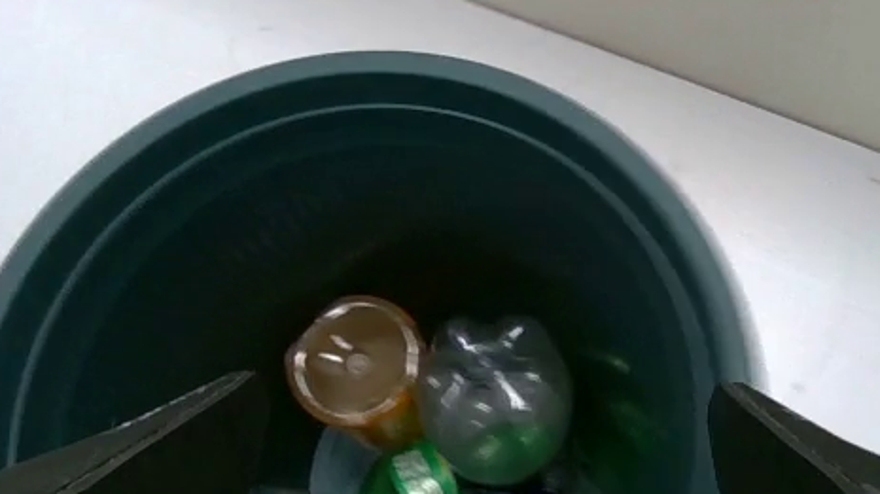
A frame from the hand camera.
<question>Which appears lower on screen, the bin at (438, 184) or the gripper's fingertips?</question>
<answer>the gripper's fingertips</answer>
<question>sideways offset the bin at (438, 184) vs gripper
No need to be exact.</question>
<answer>left: 3 centimeters</answer>
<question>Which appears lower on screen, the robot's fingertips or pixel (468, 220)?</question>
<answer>the robot's fingertips</answer>
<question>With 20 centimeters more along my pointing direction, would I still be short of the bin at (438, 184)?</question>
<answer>no</answer>
